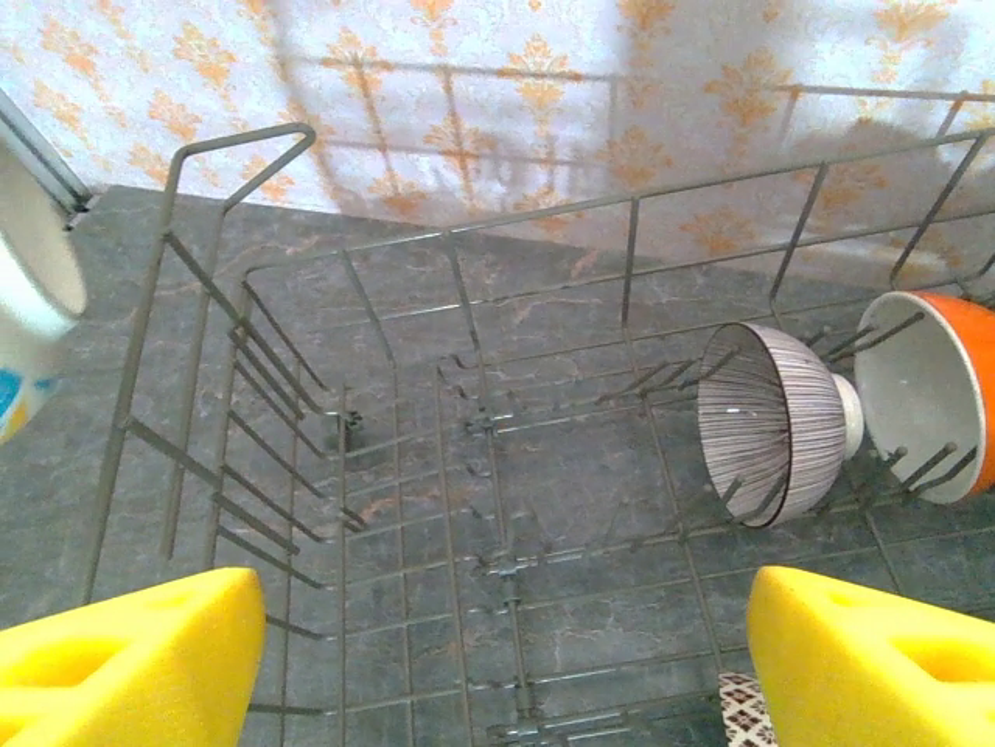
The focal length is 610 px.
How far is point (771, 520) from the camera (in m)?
0.307
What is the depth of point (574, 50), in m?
0.401
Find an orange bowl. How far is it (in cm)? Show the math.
Location: (933, 397)
Opposite edges: (924, 291), (924, 498)
Apparent size = 498 - 291 = 207 px
Physical size ≈ 11.5 cm
Depth = focal length · physical size / apparent size = 610 · 11.5 / 207 = 33.9 cm
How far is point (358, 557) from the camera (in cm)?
41.9
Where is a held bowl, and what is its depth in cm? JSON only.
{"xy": [31, 296], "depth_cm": 14.4}
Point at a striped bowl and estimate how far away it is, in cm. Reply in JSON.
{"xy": [770, 420], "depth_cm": 37.8}
